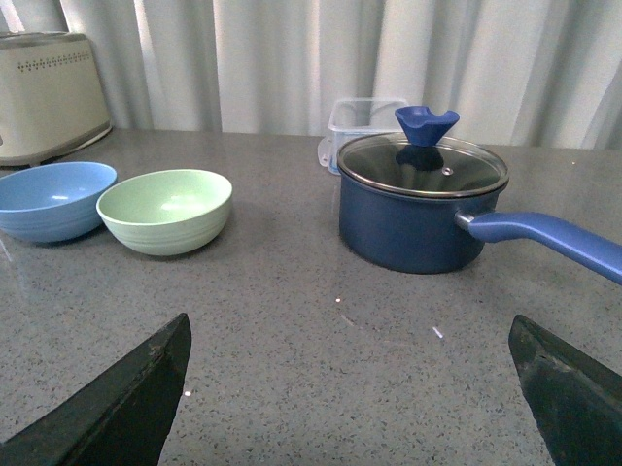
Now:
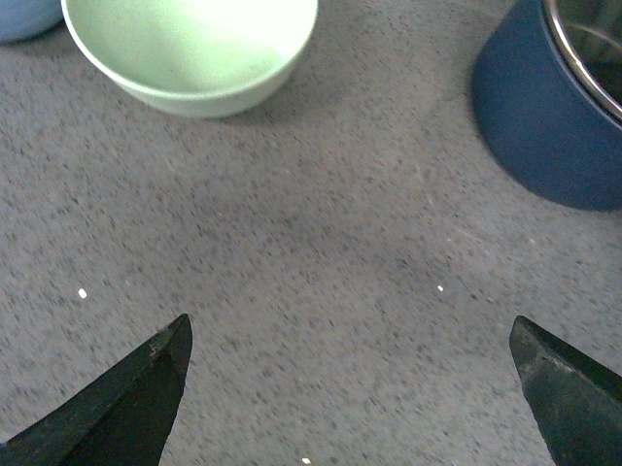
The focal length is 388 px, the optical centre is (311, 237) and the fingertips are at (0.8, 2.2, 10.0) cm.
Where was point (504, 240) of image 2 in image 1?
[379, 295]
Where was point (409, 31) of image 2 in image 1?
[300, 216]
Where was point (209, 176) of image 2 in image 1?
[167, 287]
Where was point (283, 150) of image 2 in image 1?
[218, 271]
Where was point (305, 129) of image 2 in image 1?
[234, 260]
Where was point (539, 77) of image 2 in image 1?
[362, 199]
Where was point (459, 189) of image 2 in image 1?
[340, 275]
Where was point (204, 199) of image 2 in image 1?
[161, 298]
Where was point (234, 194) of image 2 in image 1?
[183, 294]
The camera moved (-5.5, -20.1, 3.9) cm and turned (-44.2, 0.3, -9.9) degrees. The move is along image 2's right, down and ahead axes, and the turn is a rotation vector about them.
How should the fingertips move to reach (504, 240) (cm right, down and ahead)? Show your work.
Same point in image 1: (379, 295)
Lens distortion: small
Corrected for the turn = (379, 295) rotated by (44.2, -0.3, 9.9) degrees = (408, -25)
Parallax in y = -25 − 240 = -265 px
Pixels from centre = -25 − 237 = -262 px
Depth = (focal length × move down − pixels from centre × move ahead) ÷ parallax = (388 × (-20.1) − (-262) × 3.9) ÷ (-265) = (-7798.8 − (-1021.8)) ÷ (-265) = -6777 ÷ (-265) = 25.6 cm
Right of the camera ≈ 12.9 cm
Down from the camera ≈ 0.2 cm
Offset = (right, down, depth) − fingertips = (12.9, 0.2, 25.6) − (0.8, 2.2, 10.0) = (12.1, -2.0, 15.6) cm
Would closing now pinch that exact spot? no
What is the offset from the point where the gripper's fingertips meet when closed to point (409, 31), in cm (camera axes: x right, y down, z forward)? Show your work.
Same point in image 1: (300, 216)
Lens distortion: small
Corrected for the turn = (300, 216) rotated by (44.2, -0.3, 9.9) degrees = (333, -184)
Parallax in y = -184 − 31 = -215 px
Pixels from centre = -184 − 237 = -421 px
Depth = (focal length × move down − pixels from centre × move ahead) ÷ parallax = (388 × (-20.1) − (-421) × 3.9) ÷ (-215) = (-7798.8 − (-1641.9)) ÷ (-215) = -6156.9 ÷ (-215) = 28.6 cm
Right of the camera ≈ 7.3 cm
Down from the camera ≈ -15.3 cm
Offset = (right, down, depth) − fingertips = (7.3, -15.3, 28.6) − (0.8, 2.2, 10.0) = (6.5, -17.5, 18.6) cm
Would closing now pinch that exact spot? no
